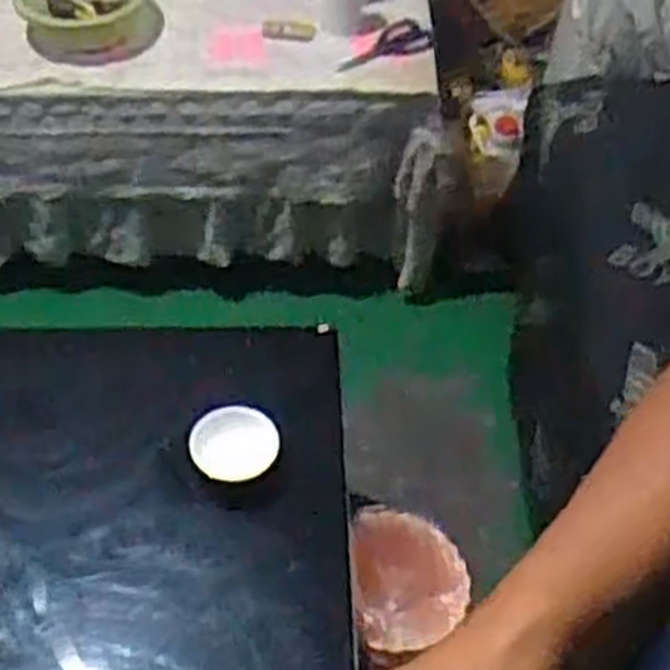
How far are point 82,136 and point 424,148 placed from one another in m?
0.61

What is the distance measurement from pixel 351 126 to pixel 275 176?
0.17 meters

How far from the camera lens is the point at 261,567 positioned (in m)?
1.19

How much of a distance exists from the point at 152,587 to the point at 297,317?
102.4 cm

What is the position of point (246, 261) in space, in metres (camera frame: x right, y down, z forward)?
(-0.176, -0.140, 1.978)

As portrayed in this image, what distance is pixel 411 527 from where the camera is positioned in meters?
1.29

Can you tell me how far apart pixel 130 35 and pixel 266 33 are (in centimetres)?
23.9

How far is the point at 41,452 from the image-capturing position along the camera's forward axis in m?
1.28

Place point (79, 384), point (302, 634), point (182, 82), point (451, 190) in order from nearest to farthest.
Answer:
point (302, 634) < point (79, 384) < point (182, 82) < point (451, 190)

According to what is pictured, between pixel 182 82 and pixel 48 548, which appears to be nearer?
pixel 48 548

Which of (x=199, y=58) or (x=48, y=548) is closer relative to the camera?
(x=48, y=548)

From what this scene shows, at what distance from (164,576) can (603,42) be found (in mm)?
1166

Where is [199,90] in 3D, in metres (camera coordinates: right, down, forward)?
(-0.236, -0.413, 1.745)

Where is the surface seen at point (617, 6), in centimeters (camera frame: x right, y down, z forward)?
(44.4, -51.9, 172.7)

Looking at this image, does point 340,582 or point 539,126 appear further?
point 539,126

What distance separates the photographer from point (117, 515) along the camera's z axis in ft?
3.98

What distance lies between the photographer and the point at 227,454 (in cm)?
120.1

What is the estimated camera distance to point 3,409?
1.30m

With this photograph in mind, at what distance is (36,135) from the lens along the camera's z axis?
1.78 meters

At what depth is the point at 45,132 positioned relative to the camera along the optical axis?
177.9 centimetres

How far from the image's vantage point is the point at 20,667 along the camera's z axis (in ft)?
3.47

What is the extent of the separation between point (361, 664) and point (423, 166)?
102.1 centimetres

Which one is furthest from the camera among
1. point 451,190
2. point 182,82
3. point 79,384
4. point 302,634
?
point 451,190
